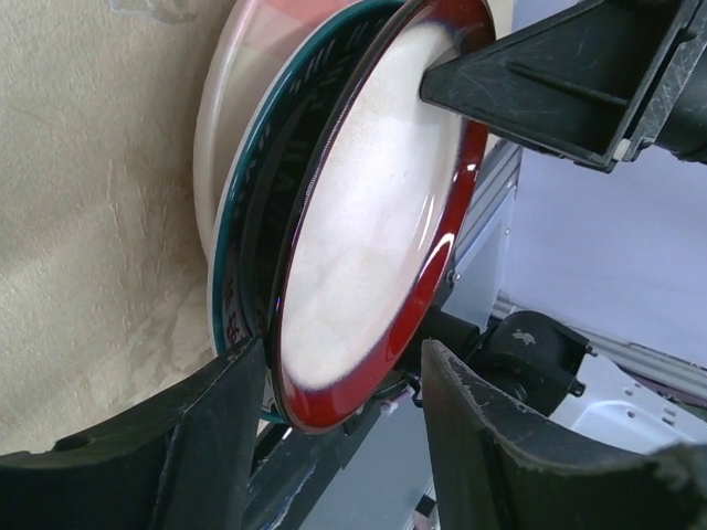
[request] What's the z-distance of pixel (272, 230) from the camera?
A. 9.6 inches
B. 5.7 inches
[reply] B
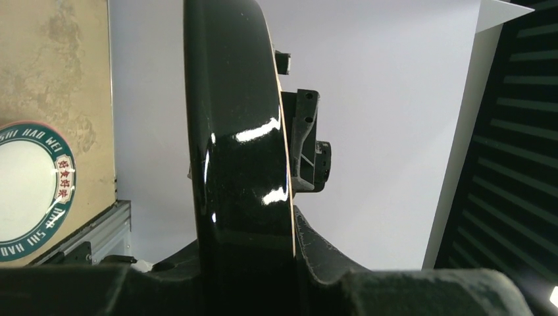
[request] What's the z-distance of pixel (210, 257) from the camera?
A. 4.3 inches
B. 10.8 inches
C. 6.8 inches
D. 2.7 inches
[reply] D
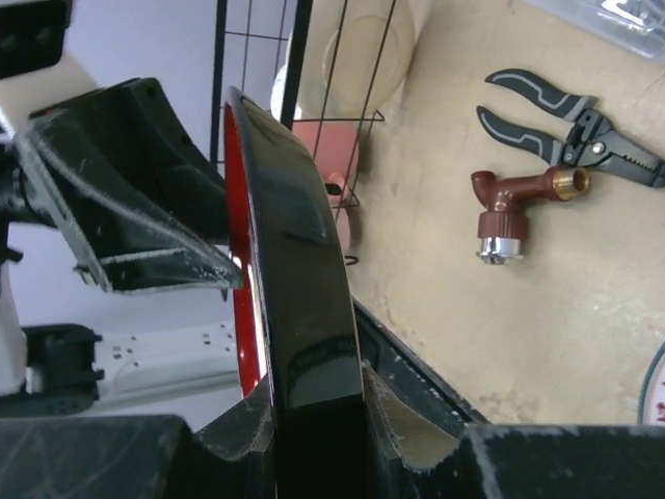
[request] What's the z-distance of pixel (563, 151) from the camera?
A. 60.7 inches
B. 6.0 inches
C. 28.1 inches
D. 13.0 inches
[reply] D
